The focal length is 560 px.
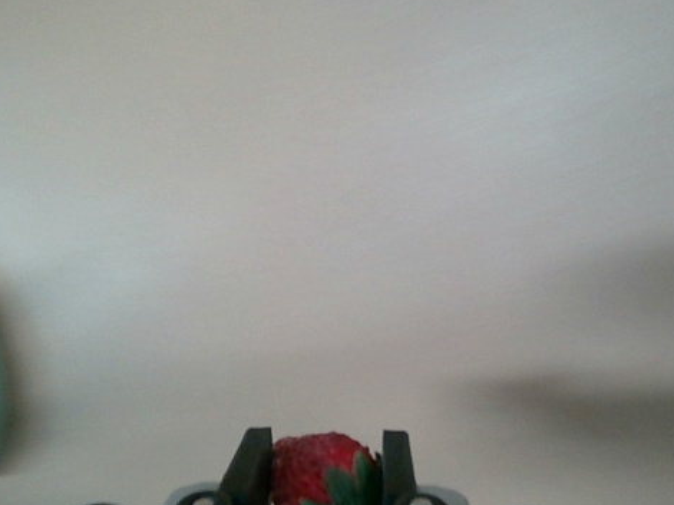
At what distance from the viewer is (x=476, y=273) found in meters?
0.24

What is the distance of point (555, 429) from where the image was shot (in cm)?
23.1

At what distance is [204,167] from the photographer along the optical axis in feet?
1.02

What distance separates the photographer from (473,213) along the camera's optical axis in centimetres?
23.7

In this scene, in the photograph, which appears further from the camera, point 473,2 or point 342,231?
point 342,231

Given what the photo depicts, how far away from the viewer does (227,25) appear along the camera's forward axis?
290 mm

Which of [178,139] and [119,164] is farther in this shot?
[119,164]

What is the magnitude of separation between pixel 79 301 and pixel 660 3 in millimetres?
367

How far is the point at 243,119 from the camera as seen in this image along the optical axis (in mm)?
293

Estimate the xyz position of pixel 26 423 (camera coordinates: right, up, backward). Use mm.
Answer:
(-239, -133, -436)

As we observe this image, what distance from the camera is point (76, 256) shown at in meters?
0.38

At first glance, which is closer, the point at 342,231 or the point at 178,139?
the point at 342,231

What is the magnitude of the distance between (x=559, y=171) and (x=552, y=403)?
0.10m

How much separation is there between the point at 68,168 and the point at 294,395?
21.3 centimetres

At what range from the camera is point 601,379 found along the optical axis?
0.22m

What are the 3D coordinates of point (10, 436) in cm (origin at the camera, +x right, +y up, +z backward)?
(-25.9, -14.7, -45.0)

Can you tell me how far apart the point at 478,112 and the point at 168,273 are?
0.666ft

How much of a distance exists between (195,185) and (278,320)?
9.0 cm

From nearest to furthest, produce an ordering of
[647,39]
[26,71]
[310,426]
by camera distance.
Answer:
[647,39] < [310,426] < [26,71]

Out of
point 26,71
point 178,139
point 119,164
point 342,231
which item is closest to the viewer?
point 342,231

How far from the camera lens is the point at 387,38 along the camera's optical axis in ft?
0.81

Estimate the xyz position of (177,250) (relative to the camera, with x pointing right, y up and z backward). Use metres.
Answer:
(-0.093, 0.001, -0.329)

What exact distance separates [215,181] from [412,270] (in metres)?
0.12
